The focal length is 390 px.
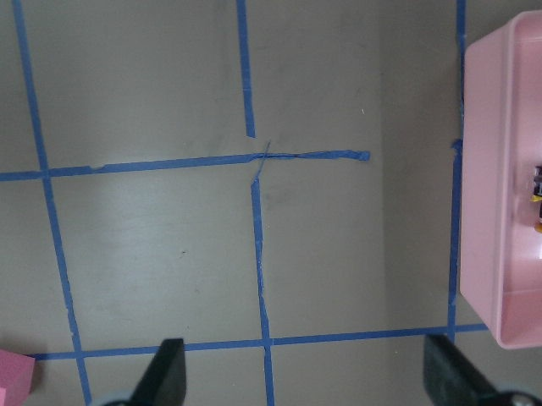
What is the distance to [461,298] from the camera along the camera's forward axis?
19.33 inches

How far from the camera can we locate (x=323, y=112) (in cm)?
44.4

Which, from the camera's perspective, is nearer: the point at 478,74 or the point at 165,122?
the point at 478,74

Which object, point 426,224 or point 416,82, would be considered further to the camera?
point 426,224

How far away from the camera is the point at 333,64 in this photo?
43.3 cm

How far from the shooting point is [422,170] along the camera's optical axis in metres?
0.458

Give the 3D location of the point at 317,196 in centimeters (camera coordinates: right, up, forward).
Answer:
(5.3, 0.9, 46.4)

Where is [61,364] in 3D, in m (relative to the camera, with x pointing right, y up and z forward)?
(-0.275, -0.210, 0.511)

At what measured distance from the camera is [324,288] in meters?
0.489

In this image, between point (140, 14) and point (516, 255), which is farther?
point (516, 255)

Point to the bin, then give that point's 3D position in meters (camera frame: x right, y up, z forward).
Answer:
[491,211], at (0.216, -0.007, 0.387)

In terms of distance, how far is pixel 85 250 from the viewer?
479mm

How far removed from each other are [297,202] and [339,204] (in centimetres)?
4.9

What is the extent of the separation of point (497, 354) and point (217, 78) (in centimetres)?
49.3

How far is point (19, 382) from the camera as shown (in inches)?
18.93

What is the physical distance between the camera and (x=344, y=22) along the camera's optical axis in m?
0.424

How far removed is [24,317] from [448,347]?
531mm

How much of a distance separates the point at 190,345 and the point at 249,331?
0.254 feet
